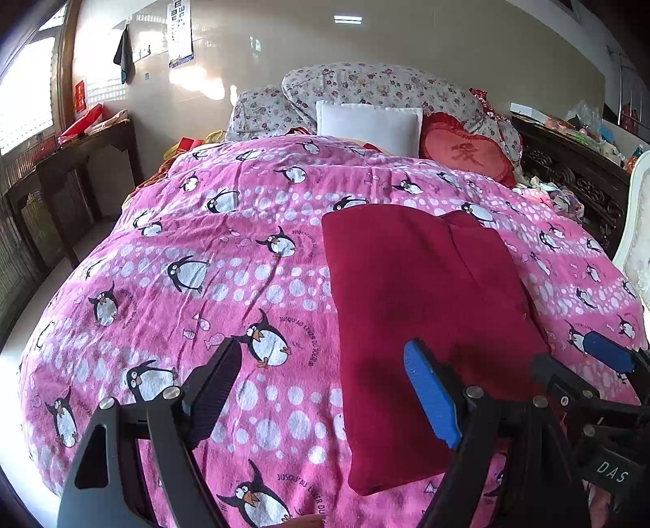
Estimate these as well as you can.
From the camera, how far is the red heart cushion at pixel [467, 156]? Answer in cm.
Close to 73.6 centimetres.
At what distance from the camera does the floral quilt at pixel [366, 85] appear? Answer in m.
The depth is 0.788 metres.
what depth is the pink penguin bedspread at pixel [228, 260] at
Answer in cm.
About 28.0 centimetres.
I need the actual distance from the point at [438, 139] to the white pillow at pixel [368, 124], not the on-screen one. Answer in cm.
They're about 28.9 centimetres apart.
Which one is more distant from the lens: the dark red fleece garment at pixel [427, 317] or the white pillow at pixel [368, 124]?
It would be the white pillow.
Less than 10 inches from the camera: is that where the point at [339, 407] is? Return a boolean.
True
